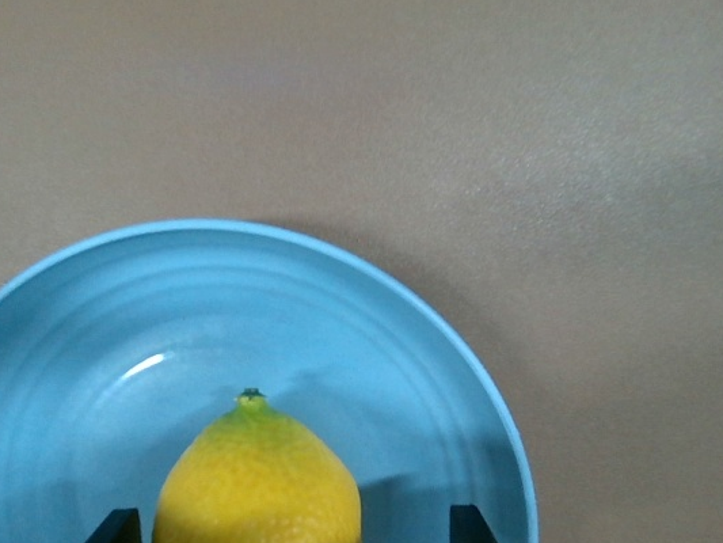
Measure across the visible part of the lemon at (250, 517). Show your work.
Physical size ≈ 5.2 cm
Endpoints: (155, 517), (361, 517)
Apparent size = 361 − 155 = 206 px
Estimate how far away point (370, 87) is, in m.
0.164
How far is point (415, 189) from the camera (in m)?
0.168
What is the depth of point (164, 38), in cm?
16.5
